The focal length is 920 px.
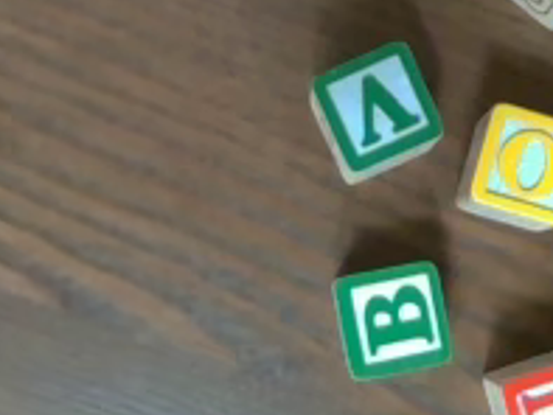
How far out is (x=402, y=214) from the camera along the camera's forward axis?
0.293m

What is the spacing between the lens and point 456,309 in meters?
0.289

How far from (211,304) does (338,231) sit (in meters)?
0.046

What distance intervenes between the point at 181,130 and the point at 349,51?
0.194 ft

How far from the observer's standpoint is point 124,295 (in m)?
0.294

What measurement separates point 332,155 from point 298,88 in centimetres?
2.4

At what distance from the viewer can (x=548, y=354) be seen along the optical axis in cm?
28.3

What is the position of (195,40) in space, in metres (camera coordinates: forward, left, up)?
(0.300, 0.024, 0.052)

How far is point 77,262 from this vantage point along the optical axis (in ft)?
0.970

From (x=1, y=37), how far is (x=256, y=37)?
0.260ft

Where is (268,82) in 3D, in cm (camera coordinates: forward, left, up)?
(29.8, 0.2, 3.9)

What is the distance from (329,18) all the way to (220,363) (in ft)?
0.378

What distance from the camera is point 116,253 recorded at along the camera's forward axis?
0.295 m

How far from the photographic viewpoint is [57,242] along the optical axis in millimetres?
297

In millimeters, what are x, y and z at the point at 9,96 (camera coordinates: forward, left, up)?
(301, 82, 34)

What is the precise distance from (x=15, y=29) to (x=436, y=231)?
0.480ft

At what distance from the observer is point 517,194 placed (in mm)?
262

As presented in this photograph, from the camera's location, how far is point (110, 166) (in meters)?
0.298
